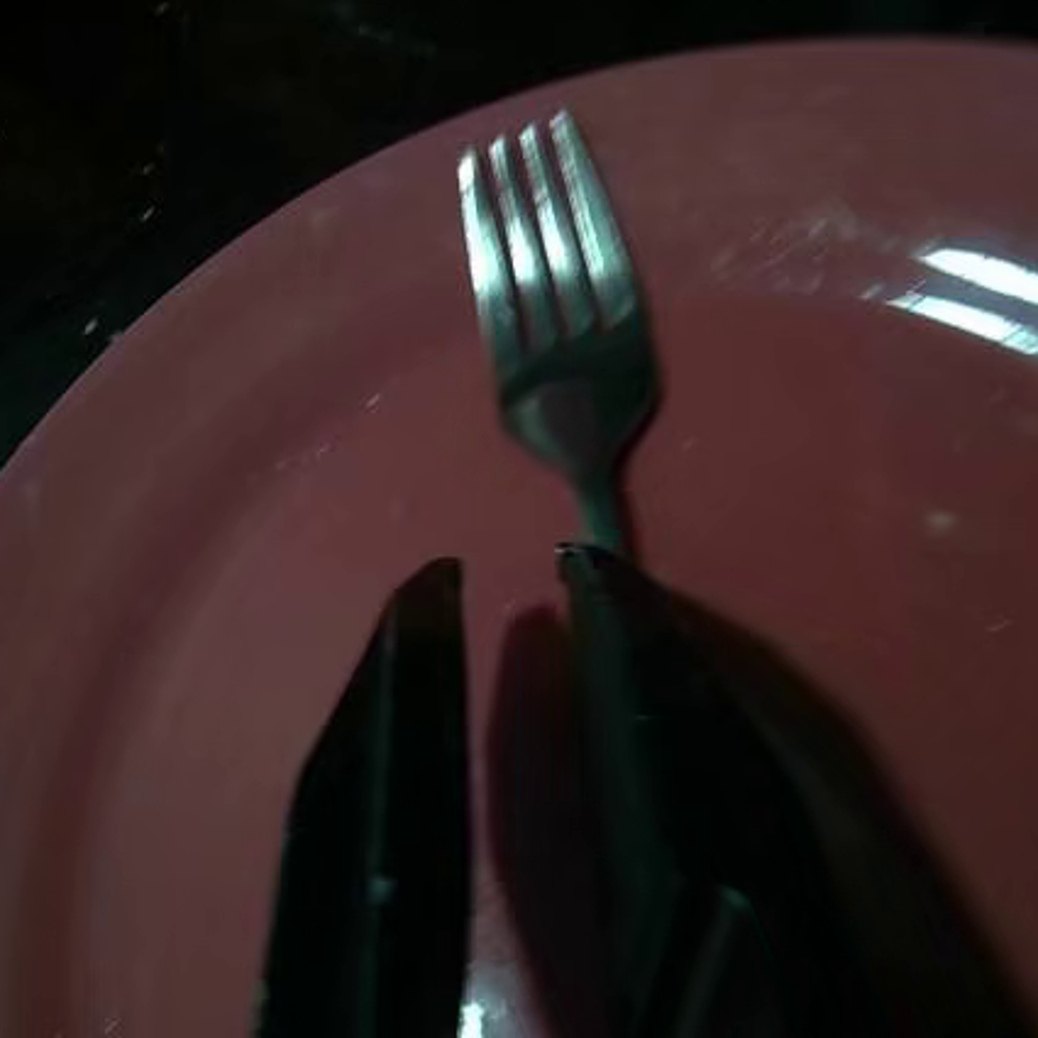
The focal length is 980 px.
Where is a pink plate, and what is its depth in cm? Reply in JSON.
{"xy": [929, 457], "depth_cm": 12.1}
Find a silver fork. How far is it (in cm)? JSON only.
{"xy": [553, 282], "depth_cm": 14.9}
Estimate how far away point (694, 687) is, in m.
0.082
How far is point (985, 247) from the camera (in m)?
0.126
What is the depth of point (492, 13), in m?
0.242
